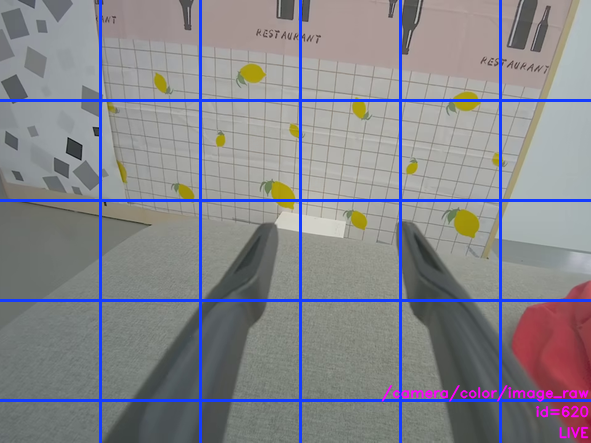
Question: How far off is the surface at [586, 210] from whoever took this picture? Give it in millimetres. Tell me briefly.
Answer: 948mm from the camera.

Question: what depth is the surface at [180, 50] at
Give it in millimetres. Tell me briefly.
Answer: Its depth is about 842mm.

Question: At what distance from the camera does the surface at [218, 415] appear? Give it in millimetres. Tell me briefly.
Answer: I'd estimate 66mm.

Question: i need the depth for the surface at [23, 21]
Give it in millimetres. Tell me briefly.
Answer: Looks like 889mm.

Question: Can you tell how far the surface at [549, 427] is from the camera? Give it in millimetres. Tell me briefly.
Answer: Around 46mm.

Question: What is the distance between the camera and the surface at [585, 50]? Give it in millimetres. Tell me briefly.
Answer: I'd say 753mm.

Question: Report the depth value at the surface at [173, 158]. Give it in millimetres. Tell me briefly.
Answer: 1003mm.

